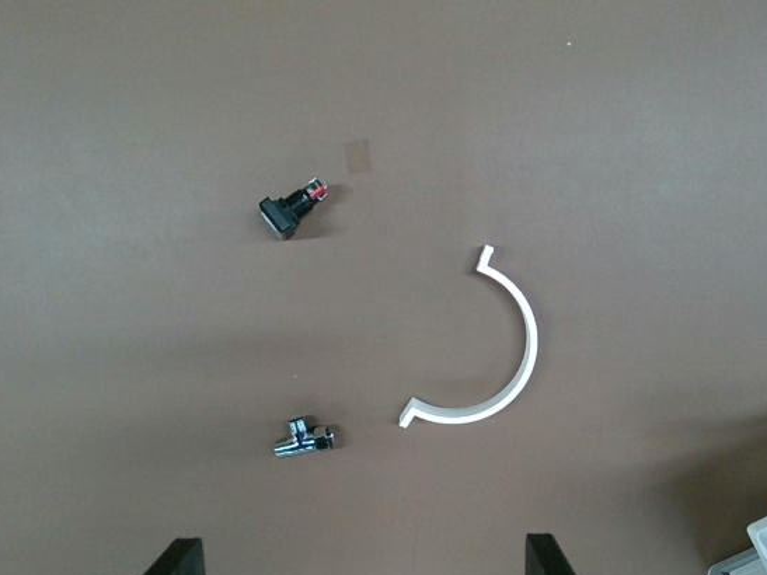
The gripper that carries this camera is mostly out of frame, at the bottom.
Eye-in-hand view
The estimated depth of the curved strip at pixel (418, 410) from the camera is 539 millimetres.
Relative to the end effector, the curved strip at pixel (418, 410) falls on the right.
